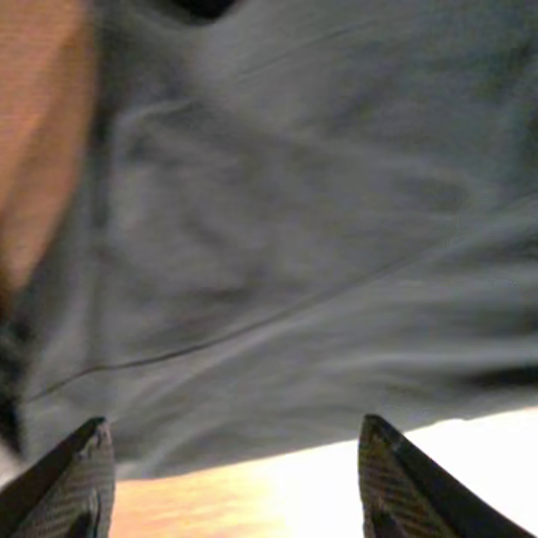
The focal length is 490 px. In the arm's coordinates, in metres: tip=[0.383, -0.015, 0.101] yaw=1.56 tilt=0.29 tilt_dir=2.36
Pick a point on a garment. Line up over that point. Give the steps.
Garment: at (389, 226)
Going straight down, the gripper lands at: (182, 285)
Gap right in the picture ≈ 0.092 m
Gap up in the picture ≈ 0.022 m
Picture right, in the arm's axes = (cos(yaw), sin(yaw)) = (cos(1.56), sin(1.56)) = (0.011, 1.000)
Picture up, in the arm's axes = (-sin(yaw), cos(yaw)) = (-1.000, 0.011)
Move = gap right * picture right + gap up * picture up = 0.092 * (0.011, 1.000) + 0.022 * (-1.000, 0.011) = (-0.021, 0.092) m
Target = tip + move = (0.383, -0.015) + (-0.021, 0.092) = (0.362, 0.077) m
Length of the move = sqrt((-0.021)^2 + 0.092^2) = 0.094 m
Lined up to begin with (within 0.02 m)? 0.094 >= 0.02, so no
